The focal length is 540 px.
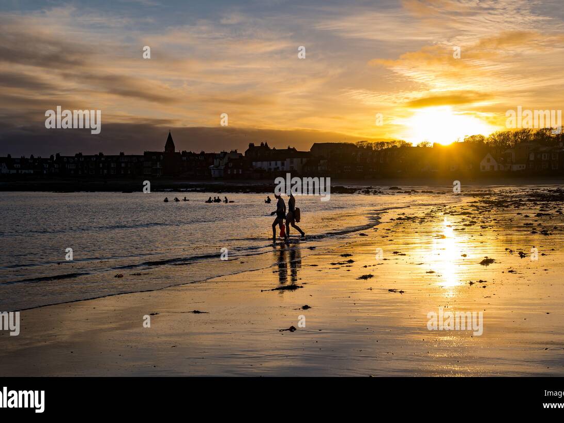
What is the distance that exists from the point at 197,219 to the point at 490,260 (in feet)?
105

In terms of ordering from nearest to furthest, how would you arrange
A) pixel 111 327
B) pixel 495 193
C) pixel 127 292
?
1. pixel 111 327
2. pixel 127 292
3. pixel 495 193

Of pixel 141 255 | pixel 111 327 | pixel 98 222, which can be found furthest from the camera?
pixel 98 222

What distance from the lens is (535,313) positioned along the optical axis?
9642 millimetres

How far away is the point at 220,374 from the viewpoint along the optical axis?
23.1 ft

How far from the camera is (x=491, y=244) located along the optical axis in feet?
67.9

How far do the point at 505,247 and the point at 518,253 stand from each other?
183cm

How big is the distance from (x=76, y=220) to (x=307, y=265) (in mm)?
34649

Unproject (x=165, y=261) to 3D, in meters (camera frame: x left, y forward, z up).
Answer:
(4.48, 20.83, -1.92)

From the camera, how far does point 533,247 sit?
19.1 meters

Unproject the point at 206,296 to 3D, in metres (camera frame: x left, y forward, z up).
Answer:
(1.85, 13.17, -2.06)

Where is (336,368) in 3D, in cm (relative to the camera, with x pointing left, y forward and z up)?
(-72, 706, -207)

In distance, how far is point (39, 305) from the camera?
42.1 feet

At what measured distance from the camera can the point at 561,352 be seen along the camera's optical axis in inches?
288

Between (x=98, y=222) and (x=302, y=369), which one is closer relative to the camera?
(x=302, y=369)

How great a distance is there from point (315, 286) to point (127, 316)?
4.75 metres

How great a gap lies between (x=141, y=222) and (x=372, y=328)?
1424 inches

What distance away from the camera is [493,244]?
20822 mm

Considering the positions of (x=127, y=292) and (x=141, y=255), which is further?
(x=141, y=255)

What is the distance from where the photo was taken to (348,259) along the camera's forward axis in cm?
1868

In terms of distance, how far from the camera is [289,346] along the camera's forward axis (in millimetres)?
8220

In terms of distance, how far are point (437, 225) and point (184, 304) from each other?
21379mm
